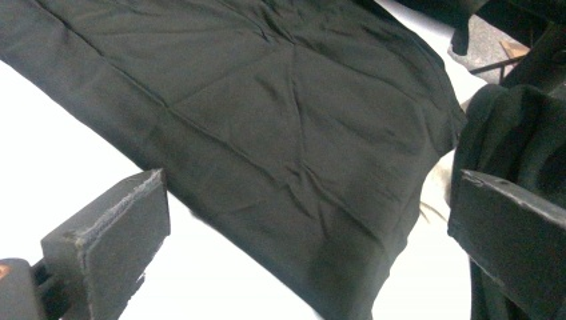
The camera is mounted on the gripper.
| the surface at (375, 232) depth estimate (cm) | 12.9 |
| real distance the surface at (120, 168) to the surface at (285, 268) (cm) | 7.4 |
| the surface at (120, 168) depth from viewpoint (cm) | 11.1 |
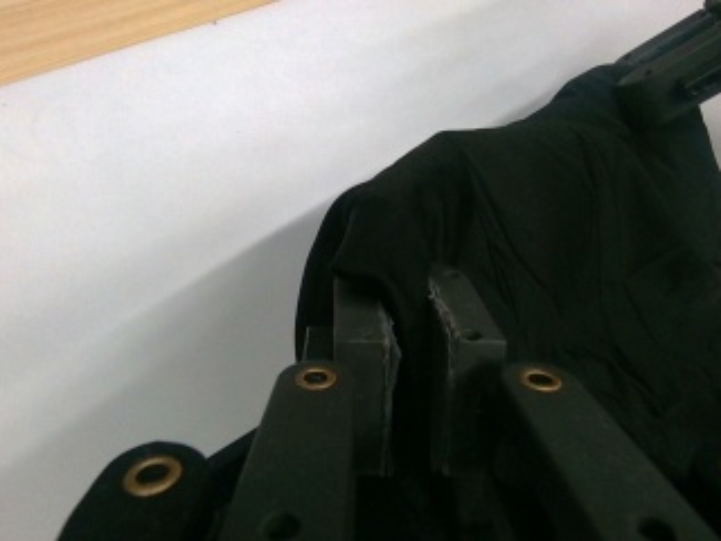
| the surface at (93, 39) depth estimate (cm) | 23.6 |
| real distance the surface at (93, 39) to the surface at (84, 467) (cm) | 20.5 |
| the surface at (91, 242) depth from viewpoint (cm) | 16.5 |
